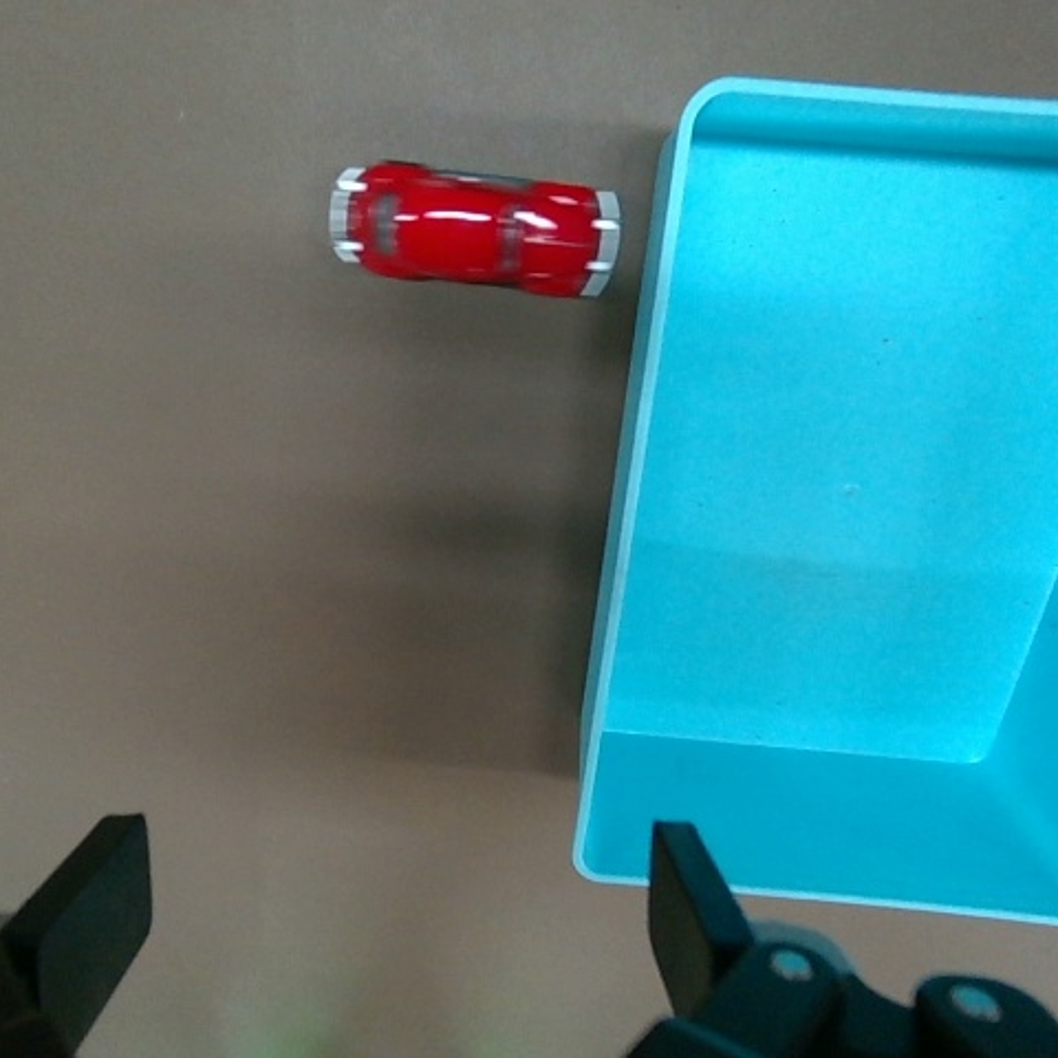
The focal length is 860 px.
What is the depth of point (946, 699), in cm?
44.7
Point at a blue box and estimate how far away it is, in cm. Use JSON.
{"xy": [878, 651], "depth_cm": 43.8}
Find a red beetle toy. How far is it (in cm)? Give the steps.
Location: (406, 221)
Opposite edges: (331, 211), (618, 247)
Size in pixels = √((618 - 331)² + (247 - 211)²) = 289 px
Real size ≈ 11.4 cm
Depth = focal length × real size / size in pixels = 860 × 11.4 / 289 = 33.9 cm
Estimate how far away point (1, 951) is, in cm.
10.9
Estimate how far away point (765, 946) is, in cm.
10.9
